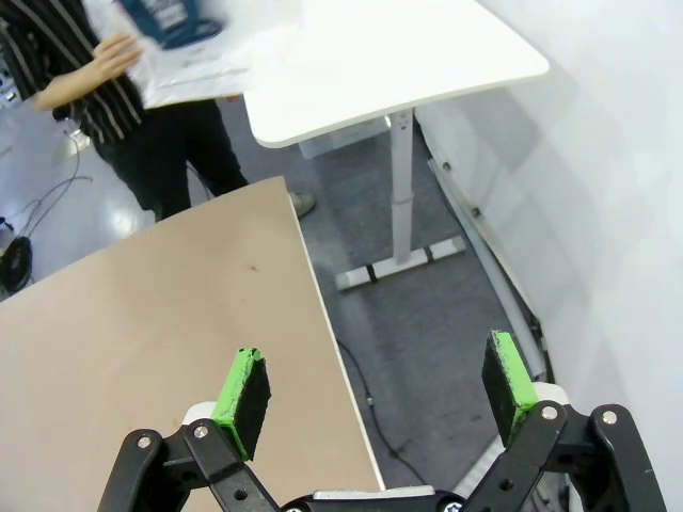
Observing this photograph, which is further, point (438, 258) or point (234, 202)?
point (438, 258)

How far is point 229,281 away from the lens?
1.727 ft

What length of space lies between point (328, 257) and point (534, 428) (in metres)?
1.501

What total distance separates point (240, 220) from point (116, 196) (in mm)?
1695

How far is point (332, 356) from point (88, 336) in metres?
0.380

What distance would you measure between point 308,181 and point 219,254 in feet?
4.281

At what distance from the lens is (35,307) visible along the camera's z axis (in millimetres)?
522

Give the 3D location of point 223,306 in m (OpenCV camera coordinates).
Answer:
(-0.163, 0.059, 0.507)

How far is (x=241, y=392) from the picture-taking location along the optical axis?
0.109m

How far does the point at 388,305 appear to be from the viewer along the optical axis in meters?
1.445

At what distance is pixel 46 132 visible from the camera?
2.318 meters

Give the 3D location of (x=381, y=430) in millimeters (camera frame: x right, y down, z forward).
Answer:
(134, 571, 1225)

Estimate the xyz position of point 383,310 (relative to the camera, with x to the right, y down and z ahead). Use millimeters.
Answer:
(156, 179, 1437)

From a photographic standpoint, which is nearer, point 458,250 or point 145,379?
point 145,379

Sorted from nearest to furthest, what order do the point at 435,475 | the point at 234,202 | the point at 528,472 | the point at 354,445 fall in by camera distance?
the point at 528,472, the point at 354,445, the point at 234,202, the point at 435,475

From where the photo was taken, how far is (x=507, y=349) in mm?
116

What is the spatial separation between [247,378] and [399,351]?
1.289m

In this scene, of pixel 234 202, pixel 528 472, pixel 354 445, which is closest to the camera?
pixel 528 472

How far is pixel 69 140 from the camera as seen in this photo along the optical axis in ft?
7.222

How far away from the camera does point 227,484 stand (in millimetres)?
73

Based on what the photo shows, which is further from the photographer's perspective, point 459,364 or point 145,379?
point 459,364

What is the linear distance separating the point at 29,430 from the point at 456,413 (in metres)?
1.232

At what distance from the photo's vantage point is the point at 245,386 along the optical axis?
0.113m
